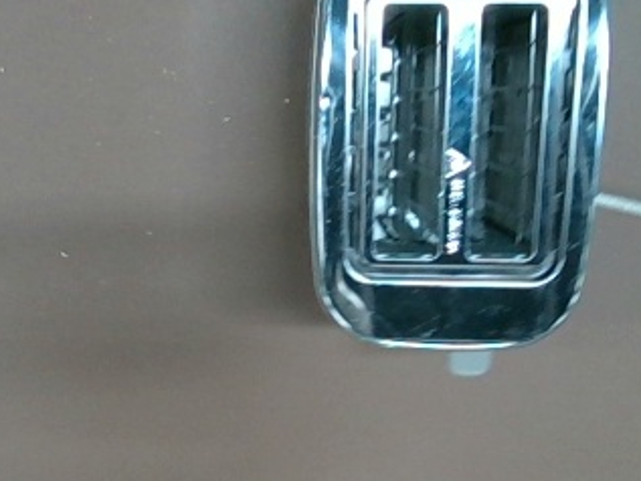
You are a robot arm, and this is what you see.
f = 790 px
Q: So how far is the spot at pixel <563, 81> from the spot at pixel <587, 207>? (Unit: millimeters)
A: 71 millimeters.
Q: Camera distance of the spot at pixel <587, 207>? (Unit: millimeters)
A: 454 millimeters.
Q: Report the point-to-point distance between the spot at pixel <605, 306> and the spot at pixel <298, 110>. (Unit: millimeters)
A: 288 millimeters.
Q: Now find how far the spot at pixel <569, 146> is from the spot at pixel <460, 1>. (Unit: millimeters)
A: 99 millimeters.
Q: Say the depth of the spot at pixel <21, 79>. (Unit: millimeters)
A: 599 millimeters.
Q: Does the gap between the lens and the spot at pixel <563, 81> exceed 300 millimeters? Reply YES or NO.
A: YES.
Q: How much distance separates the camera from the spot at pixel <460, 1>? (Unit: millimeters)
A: 427 millimeters.
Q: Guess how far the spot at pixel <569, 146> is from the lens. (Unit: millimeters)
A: 447 millimeters.
